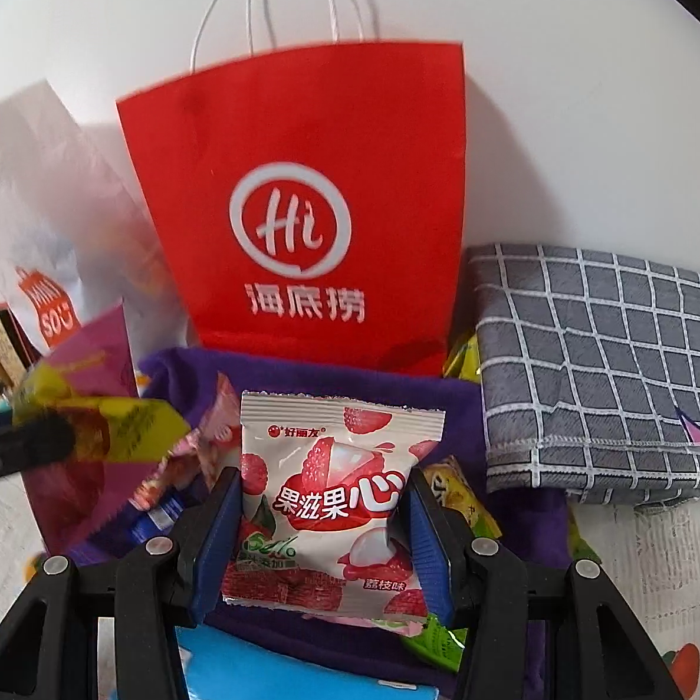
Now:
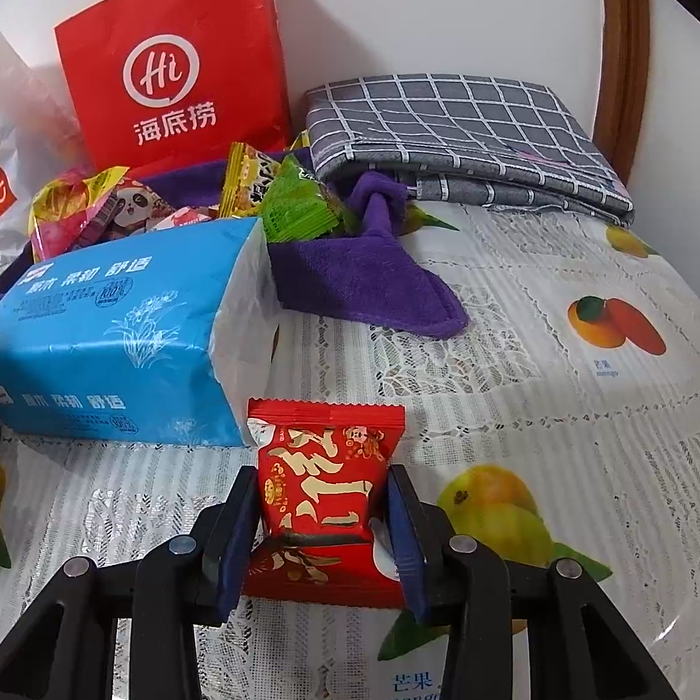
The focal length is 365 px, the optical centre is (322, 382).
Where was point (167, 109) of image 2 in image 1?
[296, 282]
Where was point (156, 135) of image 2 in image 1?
[277, 309]
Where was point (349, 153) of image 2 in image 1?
[535, 474]
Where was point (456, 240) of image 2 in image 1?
hidden
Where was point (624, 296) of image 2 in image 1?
[696, 635]
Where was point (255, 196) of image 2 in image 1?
hidden
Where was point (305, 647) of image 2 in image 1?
out of view
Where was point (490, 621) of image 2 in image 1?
on the gripper
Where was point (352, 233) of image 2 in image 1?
hidden
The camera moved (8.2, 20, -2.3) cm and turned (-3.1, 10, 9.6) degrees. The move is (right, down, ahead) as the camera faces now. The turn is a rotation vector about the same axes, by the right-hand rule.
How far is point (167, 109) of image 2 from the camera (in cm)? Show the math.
Match in image 1: (296, 282)
Lens distortion: too large to triangulate
Estimated depth ≈ 26.8 cm
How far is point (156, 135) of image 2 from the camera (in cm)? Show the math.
Match in image 1: (277, 309)
Lens distortion: too large to triangulate
Estimated depth ≈ 29.0 cm
